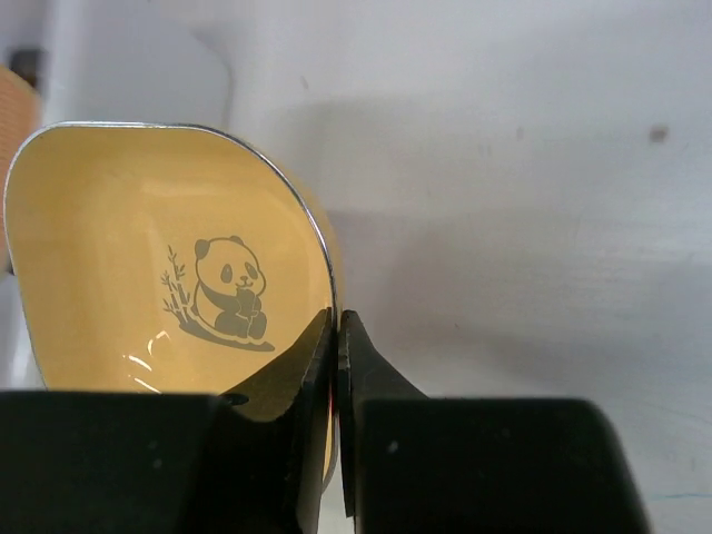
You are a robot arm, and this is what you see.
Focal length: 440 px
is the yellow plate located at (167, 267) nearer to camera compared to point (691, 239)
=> no
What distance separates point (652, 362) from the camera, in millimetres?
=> 164 mm
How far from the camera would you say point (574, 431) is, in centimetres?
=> 3.3 cm
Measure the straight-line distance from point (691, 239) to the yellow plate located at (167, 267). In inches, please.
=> 8.2 in
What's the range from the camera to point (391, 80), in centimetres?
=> 23.5 cm
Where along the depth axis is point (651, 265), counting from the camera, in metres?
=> 0.165 m
